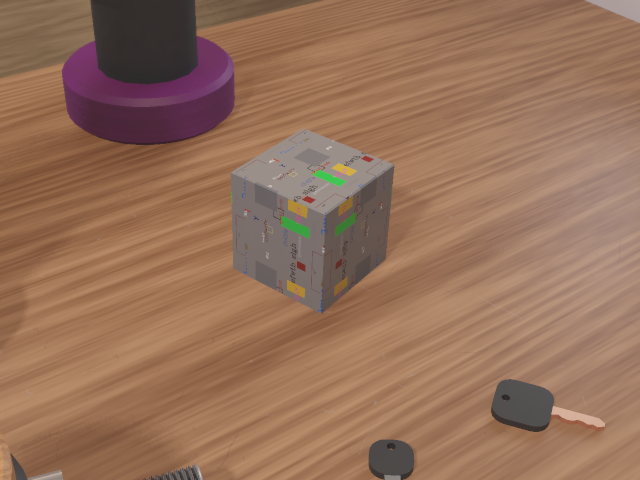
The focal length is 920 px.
> I need to know if the box at x=311, y=217 is closer than 80 centimeters to the camera. True or false?
True
> Could you tell me how far apart the box at x=311, y=217 and the spot at x=147, y=221 really are?
13.7 centimeters
> Given the key at x=533, y=408 and the spot at x=222, y=87, return the one closer to the camera.
The key at x=533, y=408
> How far off is the spot at x=541, y=25 from whoever took this picture?
81.8 centimeters
> How far away from the viewer does the spot at x=115, y=370 sit?
44.9 centimeters
> The spot at x=199, y=53: more than 100 centimeters from the lens or not? True or false?
False
> Can you tell me whether the spot at x=240, y=257 or the spot at x=205, y=47 is closer to the camera?
The spot at x=240, y=257
> In this photo, does the spot at x=147, y=221 lie less than 40 centimeters from the point the shot was taken from? True or false?
False
